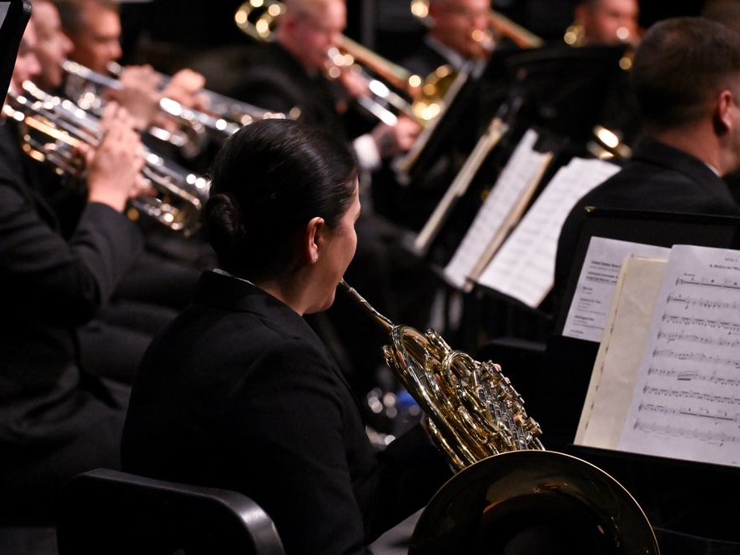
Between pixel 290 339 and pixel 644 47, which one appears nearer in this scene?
pixel 290 339

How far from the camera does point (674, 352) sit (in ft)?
11.0

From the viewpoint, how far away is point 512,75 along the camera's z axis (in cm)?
774

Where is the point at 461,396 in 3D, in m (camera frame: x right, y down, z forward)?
(0.15, 0.20, 3.24)

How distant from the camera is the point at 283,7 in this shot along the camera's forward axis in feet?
34.9

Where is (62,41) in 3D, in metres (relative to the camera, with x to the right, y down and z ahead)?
(-0.93, -0.71, 5.83)

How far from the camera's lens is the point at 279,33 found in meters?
9.62

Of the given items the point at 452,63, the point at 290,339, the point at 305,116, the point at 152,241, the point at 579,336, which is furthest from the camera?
the point at 452,63

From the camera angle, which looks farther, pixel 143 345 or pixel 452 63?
pixel 452 63

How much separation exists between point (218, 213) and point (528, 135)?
302cm

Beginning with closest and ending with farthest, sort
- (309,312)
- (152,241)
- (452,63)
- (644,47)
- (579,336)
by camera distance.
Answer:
(309,312)
(579,336)
(644,47)
(152,241)
(452,63)

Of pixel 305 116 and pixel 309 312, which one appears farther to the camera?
pixel 305 116

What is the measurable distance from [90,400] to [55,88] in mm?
1972

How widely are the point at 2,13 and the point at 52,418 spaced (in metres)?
1.19

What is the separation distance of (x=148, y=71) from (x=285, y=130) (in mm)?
3257

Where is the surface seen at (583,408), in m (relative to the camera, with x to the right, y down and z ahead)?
(0.39, 0.24, 3.50)

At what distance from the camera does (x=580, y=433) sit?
11.3 ft

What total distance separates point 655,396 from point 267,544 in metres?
1.07

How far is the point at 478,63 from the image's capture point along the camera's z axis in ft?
25.2

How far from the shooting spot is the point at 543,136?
5.70m

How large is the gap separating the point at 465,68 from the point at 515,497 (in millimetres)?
6958

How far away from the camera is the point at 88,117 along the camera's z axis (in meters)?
5.31

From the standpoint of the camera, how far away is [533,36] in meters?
12.5
